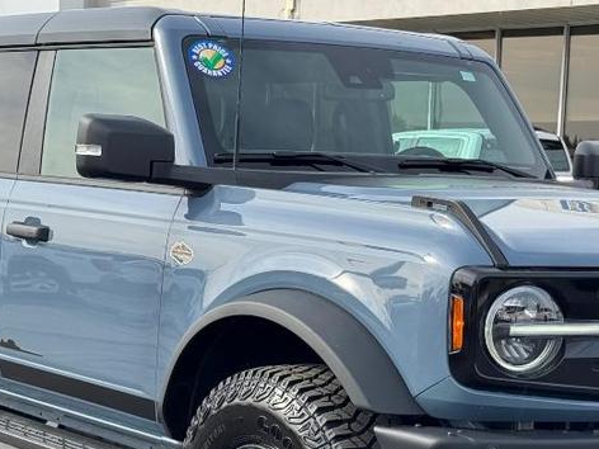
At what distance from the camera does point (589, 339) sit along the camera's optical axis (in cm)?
363

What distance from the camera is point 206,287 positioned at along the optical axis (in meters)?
4.34

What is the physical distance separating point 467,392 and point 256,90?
1788 mm

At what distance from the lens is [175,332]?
4.44 metres

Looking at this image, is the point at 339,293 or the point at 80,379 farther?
the point at 80,379

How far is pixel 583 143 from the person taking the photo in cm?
596

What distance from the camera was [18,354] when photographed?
5.24 meters

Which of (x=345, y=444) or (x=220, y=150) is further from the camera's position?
(x=220, y=150)

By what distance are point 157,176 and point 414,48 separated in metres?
1.54

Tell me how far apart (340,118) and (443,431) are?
1807mm

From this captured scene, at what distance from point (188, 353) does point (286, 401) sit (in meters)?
0.62

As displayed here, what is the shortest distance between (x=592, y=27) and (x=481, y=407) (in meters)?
18.5

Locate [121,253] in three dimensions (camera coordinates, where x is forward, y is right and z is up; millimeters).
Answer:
(4711, -589, -95)

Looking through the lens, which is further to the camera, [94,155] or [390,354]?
[94,155]

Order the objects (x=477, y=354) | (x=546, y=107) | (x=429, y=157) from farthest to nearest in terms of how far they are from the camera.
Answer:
(x=546, y=107)
(x=429, y=157)
(x=477, y=354)

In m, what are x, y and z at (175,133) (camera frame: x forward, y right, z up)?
(4.77, -0.41, 0.30)

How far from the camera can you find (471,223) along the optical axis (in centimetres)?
367

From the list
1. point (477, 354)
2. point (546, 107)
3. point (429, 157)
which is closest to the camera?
point (477, 354)

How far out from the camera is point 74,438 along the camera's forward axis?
197 inches

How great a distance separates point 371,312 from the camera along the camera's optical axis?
12.3ft

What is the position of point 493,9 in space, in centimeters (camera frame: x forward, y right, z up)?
(2085, 283, 313)

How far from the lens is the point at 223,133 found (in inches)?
190

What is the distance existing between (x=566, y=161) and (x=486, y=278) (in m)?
11.2
